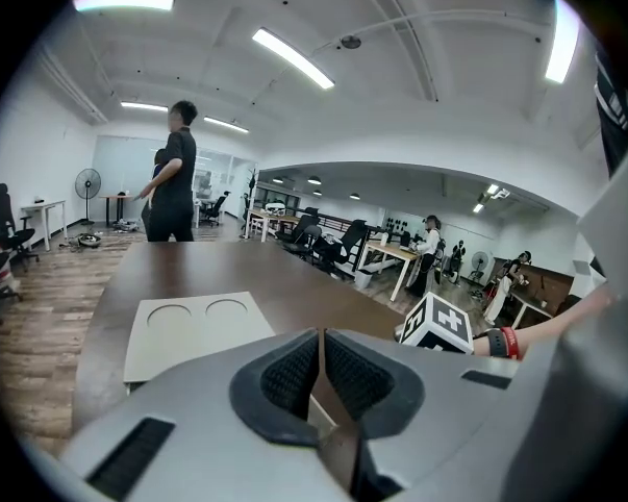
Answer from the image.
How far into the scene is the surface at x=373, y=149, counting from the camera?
229.8 cm

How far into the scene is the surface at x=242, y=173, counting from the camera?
456.1 cm

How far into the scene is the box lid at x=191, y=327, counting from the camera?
21.0 cm

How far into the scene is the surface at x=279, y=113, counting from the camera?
331.1 cm

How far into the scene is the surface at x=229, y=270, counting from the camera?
54.3 cm

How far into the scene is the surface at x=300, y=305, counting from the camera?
44.9 cm

